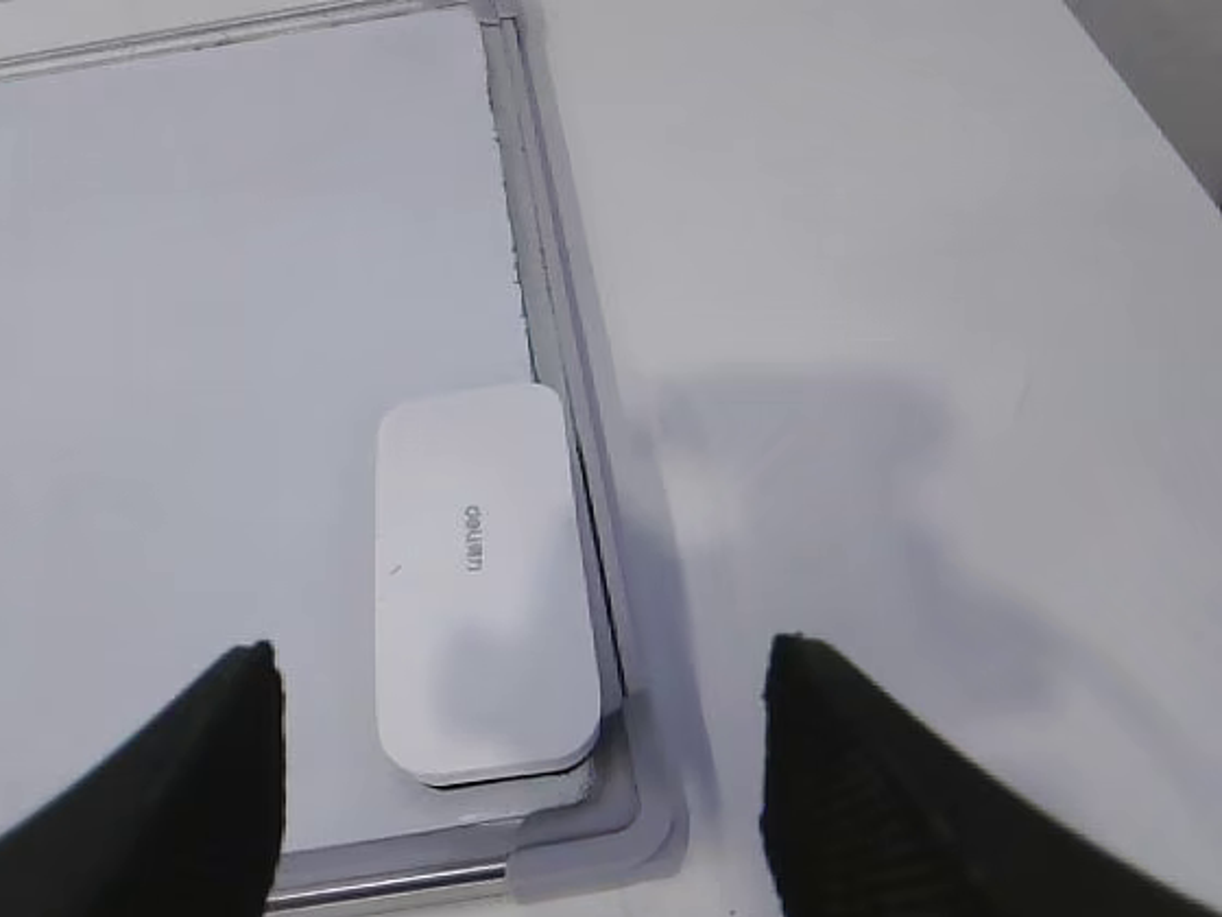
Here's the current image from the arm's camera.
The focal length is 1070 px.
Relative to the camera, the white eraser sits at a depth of 29.2 centimetres.
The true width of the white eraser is 5.8 centimetres.
